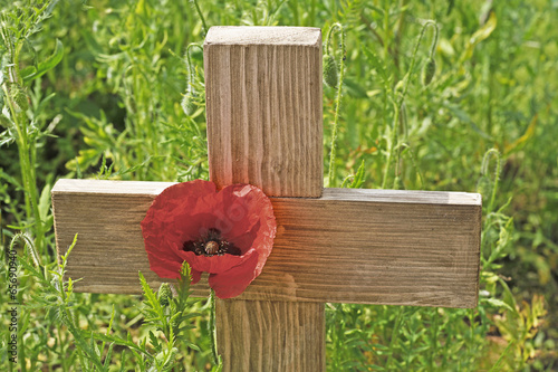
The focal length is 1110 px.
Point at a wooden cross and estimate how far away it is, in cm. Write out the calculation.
Location: (304, 211)
Opposite edges: (59, 181), (478, 275)
Span in the image = sqrt((478 - 59)**2 + (275 - 181)**2) = 429 px
Real span ~ 24.4 cm
Distance = focal length * real span / span in the image = 1110 * 24.4 / 429 = 63.1 cm
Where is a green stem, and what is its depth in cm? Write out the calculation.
Location: (402, 98)
Opposite edges: (382, 188), (429, 20)
Span in the image = sqrt((429 - 382)**2 + (188 - 20)**2) = 174 px
Real span ~ 12.9 cm
Distance = focal length * real span / span in the image = 1110 * 12.9 / 174 = 82.3 cm
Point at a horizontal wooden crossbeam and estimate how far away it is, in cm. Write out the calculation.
Location: (304, 244)
Opposite edges: (56, 234), (478, 254)
Span in the image = sqrt((478 - 56)**2 + (254 - 234)**2) = 422 px
Real span ~ 24.3 cm
Distance = focal length * real span / span in the image = 1110 * 24.3 / 422 = 63.9 cm
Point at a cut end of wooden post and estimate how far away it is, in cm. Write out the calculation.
Location: (263, 36)
Opposite edges: (207, 36), (320, 36)
Span in the image = 320 - 207 = 113 px
Real span ~ 6.2 cm
Distance = focal length * real span / span in the image = 1110 * 6.2 / 113 = 60.9 cm
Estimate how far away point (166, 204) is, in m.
0.614
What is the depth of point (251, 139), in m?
0.623
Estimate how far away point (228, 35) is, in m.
0.611
